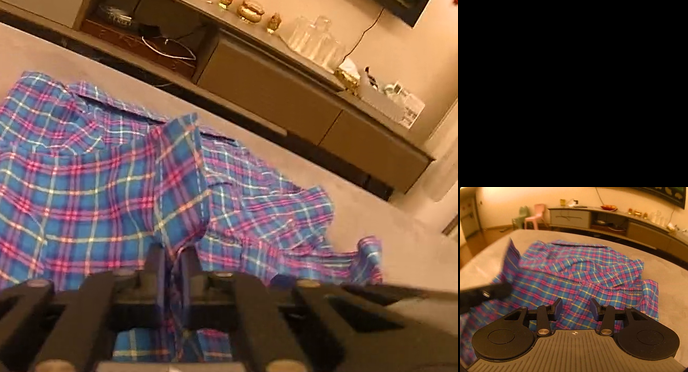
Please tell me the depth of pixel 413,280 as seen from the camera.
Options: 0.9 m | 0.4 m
0.4 m
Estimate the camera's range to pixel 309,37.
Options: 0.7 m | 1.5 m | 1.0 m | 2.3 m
1.5 m
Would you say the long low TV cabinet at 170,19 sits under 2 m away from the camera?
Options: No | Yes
Yes
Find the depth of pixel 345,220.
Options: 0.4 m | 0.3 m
0.4 m
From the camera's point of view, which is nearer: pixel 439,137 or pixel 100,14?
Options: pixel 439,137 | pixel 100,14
pixel 100,14
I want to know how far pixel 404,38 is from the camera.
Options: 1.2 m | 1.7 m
1.7 m
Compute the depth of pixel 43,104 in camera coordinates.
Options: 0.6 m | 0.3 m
0.3 m
